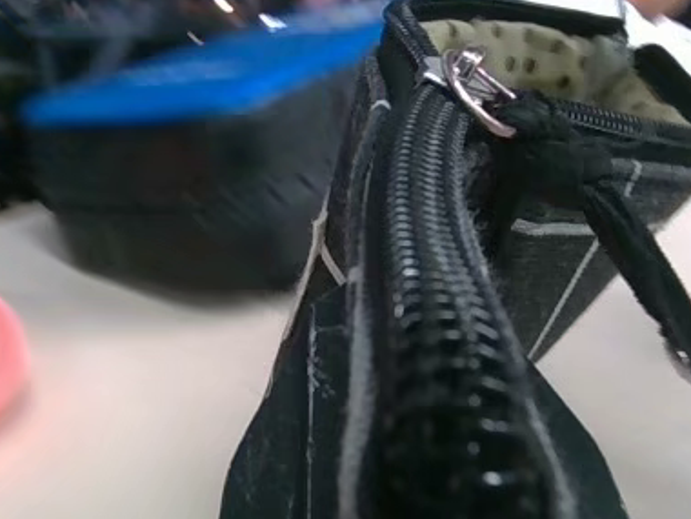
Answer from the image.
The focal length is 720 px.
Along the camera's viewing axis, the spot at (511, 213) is 10 centimetres out.
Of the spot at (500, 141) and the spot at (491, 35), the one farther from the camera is the spot at (491, 35).
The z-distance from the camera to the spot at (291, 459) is 6 centimetres.
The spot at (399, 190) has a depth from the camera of 7 centimetres.
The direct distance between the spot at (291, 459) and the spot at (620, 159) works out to 6 centimetres.
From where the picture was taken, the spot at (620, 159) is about 10 centimetres away.
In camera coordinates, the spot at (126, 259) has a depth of 43 centimetres.
